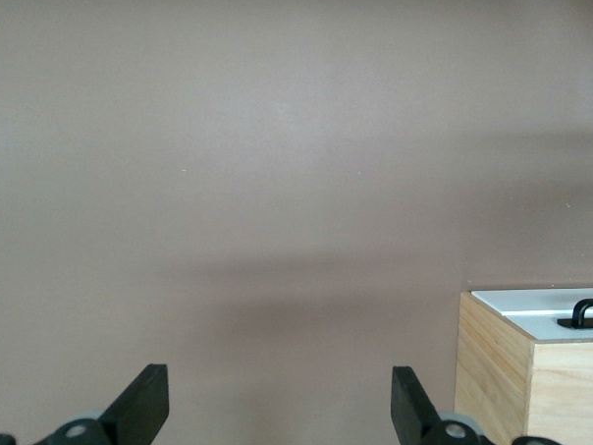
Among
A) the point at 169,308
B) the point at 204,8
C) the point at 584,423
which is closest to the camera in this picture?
the point at 584,423

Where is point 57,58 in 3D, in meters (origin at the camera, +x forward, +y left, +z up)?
(0.575, 0.355, 0.244)

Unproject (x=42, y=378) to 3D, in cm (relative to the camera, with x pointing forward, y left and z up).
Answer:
(63.6, 42.5, -26.1)

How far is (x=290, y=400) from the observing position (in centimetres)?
64.6

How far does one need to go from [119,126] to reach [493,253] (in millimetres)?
629

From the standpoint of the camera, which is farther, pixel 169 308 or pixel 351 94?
pixel 169 308

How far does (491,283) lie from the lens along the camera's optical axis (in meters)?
0.62

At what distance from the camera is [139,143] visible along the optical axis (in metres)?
0.59

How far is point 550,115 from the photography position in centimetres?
59.1

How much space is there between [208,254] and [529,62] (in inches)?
23.06

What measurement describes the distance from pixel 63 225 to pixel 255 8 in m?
0.45

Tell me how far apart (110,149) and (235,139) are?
19.3cm

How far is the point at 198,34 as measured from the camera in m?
0.57

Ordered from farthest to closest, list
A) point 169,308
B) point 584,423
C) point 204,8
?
1. point 169,308
2. point 204,8
3. point 584,423

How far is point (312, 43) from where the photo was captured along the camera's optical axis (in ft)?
1.89

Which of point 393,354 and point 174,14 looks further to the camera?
point 393,354

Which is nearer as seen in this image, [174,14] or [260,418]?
[174,14]

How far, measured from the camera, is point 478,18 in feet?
1.88

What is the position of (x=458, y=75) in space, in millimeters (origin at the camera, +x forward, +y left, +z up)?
(582, -251, 227)

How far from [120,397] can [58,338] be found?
0.62 metres

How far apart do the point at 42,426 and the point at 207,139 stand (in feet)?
1.84

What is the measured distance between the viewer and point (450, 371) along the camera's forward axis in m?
0.64

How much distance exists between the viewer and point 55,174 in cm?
59.5
